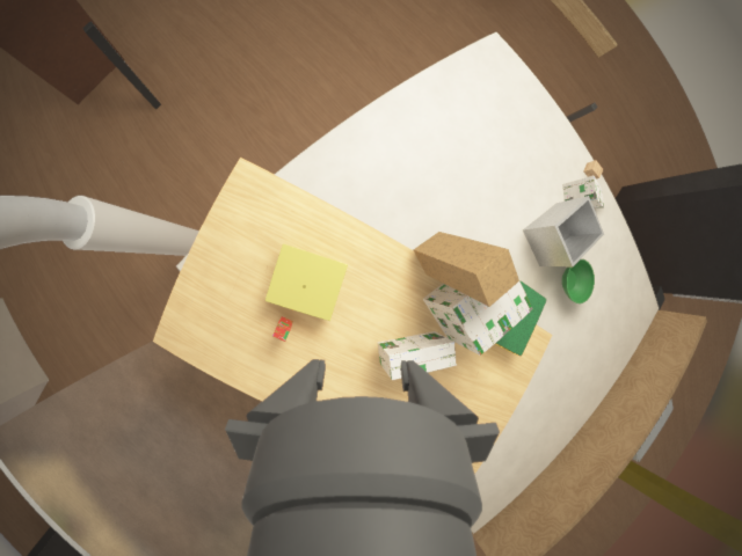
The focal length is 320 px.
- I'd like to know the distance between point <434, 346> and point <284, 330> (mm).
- 202 millimeters
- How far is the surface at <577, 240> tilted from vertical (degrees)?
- 0°
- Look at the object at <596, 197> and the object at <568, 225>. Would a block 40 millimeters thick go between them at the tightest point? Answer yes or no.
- no
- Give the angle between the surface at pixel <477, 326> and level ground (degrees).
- 0°
